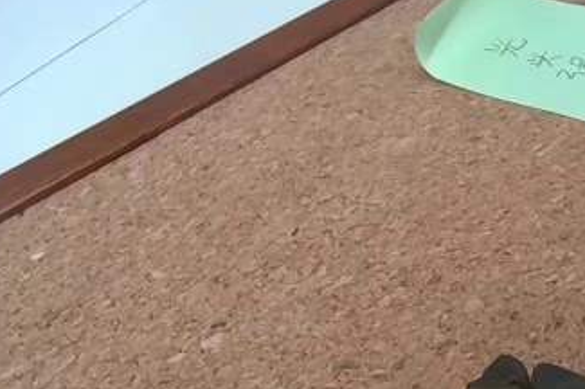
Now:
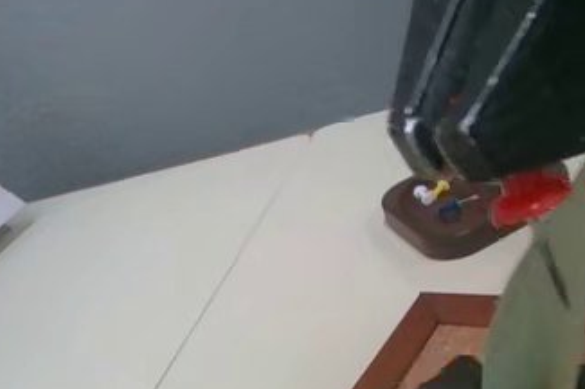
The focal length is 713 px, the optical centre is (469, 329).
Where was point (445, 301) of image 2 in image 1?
out of view
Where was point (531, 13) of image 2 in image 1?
moved
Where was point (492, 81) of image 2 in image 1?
moved
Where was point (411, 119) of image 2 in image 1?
moved
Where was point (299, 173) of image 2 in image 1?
out of view
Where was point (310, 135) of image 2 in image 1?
out of view
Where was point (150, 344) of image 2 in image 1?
out of view
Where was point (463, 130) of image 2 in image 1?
moved
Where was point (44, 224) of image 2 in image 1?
out of view
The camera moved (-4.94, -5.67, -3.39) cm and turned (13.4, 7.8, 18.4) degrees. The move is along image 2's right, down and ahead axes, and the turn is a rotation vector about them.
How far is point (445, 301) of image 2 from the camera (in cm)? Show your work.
In image 1: out of view, so can't triangulate
Depth: about 30.1 cm
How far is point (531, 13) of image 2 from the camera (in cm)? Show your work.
In image 1: it moved, so can't triangulate
Depth: about 5.7 cm
